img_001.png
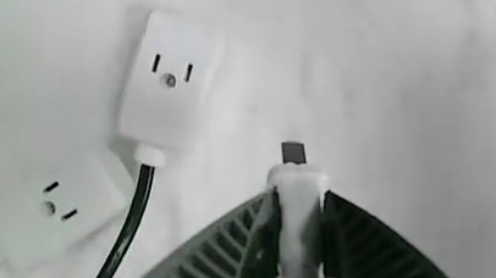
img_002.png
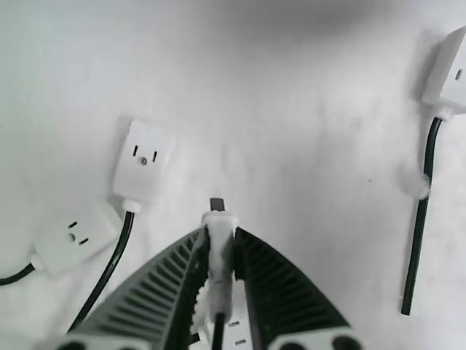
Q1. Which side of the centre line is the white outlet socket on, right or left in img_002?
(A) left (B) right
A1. A

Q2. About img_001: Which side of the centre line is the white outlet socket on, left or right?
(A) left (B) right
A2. A

